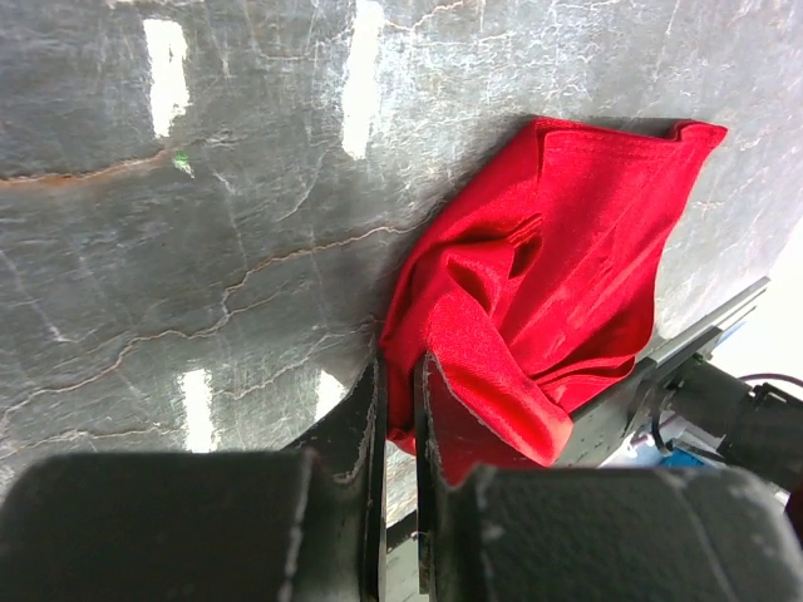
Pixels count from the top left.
How far left/right must the TCP travel to sit in line with the red cloth located at [525, 287]?
A. left: 5.0 centimetres B. right: 5.0 centimetres
Answer: B
Given the gripper's current pointing direction, how far ahead of the fingertips is the red cloth located at [525, 287]?
A. 3.0 centimetres B. 5.4 centimetres
Answer: B
